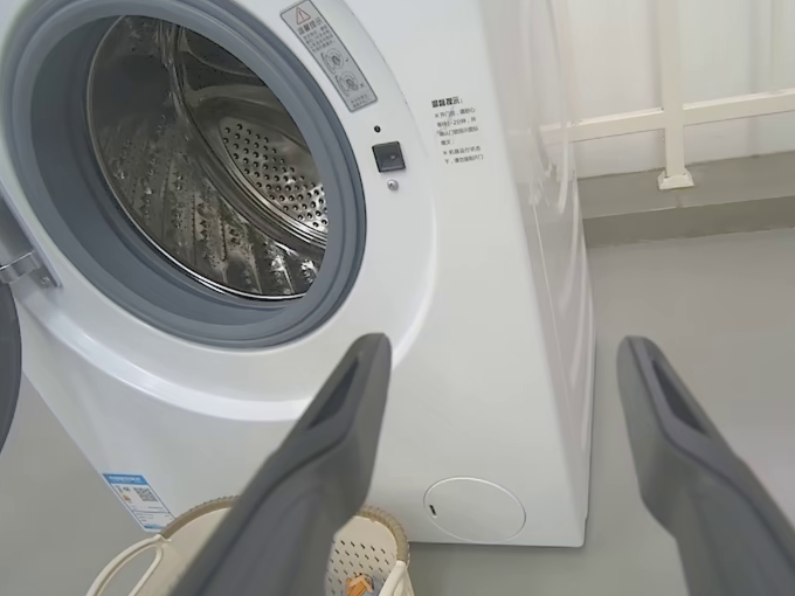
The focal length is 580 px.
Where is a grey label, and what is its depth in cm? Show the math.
Location: (303, 18)
Endpoints: (294, 6), (366, 105)
Apparent span = √((366 - 294)² + (105 - 6)²) = 122 px
Real span ≈ 7.9 cm
Distance = focal length × real span / apparent span = 580 × 7.9 / 122 = 37.6 cm
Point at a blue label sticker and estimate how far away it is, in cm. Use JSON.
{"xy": [131, 489], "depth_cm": 67.7}
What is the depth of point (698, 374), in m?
0.802
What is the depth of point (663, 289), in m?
1.023
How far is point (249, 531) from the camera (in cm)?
6.4
